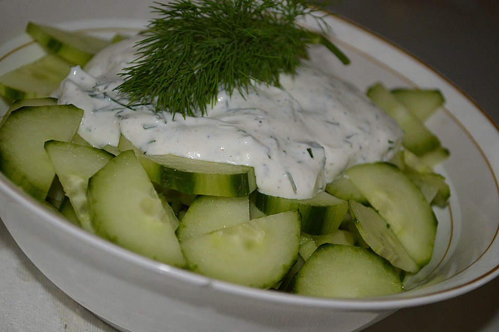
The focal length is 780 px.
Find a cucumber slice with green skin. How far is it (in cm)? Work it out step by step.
Location: (195, 174)
Opposite edges: (118, 148), (255, 188)
Span in pixels = sqrt((255 - 118)**2 + (188 - 148)**2) = 143 px
True span ~ 4.2 cm
Depth = focal length * true span / span in pixels = 780 * 4.2 / 143 = 22.9 cm
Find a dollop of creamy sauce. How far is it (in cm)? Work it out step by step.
Location: (244, 124)
Opposite edges: (59, 101), (399, 145)
Span in pixels = sqrt((399 - 59)**2 + (145 - 101)**2) = 343 px
True span ~ 11.5 cm
Depth = focal length * true span / span in pixels = 780 * 11.5 / 343 = 26.2 cm
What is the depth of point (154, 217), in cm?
21.7
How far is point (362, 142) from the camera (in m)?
0.277
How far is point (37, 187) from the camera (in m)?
0.224
